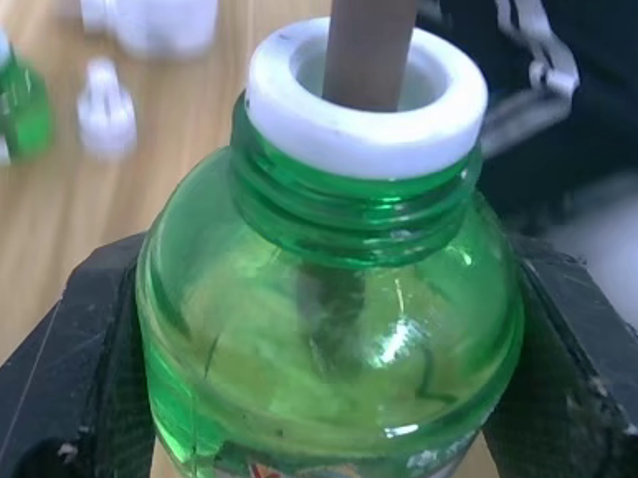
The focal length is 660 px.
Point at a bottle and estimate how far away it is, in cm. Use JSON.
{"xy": [328, 293], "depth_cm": 6.4}
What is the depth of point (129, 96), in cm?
30.8
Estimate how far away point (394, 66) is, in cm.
6.2
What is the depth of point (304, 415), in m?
0.065
